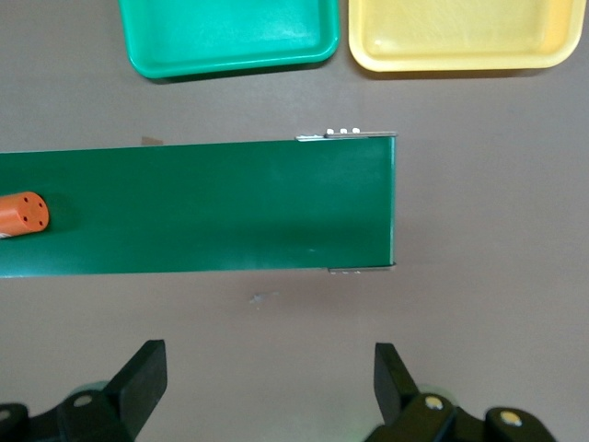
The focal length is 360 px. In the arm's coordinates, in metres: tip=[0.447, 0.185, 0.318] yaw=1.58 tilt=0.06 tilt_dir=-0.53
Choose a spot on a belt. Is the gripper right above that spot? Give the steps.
Belt: at (193, 206)
Spot straight below the gripper: (292, 237)
Gap right in the image ≈ -0.112 m
Gap up in the image ≈ 0.038 m
Image right, in the arm's axes = (cos(yaw), sin(yaw)) = (cos(1.58), sin(1.58)) = (-0.009, 1.000)
Image up, in the arm's axes = (-sin(yaw), cos(yaw)) = (-1.000, -0.009)
Move = gap right · image right + gap up · image up = -0.112 · (-0.009, 1.000) + 0.038 · (-1.000, -0.009) = (-0.037, -0.112) m
Target = tip + move = (0.447, 0.185) + (-0.037, -0.112) = (0.410, 0.073) m
Length of the move = √((-0.037)² + (-0.112)²) = 0.118 m
Lined up (within 0.02 m)? 0.118 ≥ 0.02, so no
